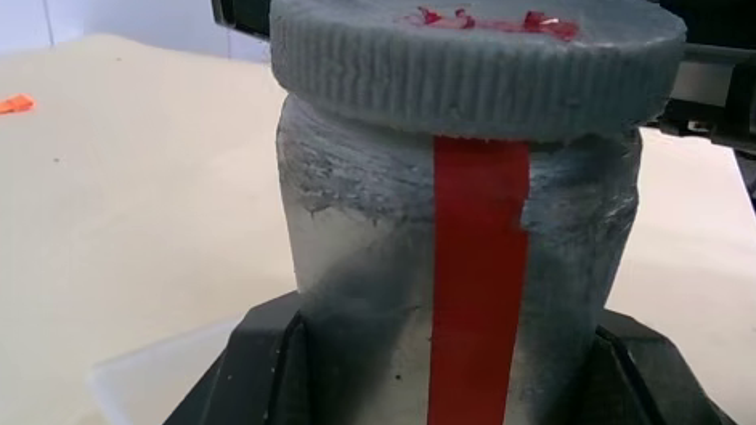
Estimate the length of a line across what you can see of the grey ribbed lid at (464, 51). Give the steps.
Physical size ≈ 4.2 cm
Endpoints: (272, 34), (675, 71)
Size in the image = sqrt((675 - 272)^2 + (71 - 34)^2) = 405 px
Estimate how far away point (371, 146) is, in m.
0.064
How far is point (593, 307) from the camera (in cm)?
7.5
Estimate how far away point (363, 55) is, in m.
0.060
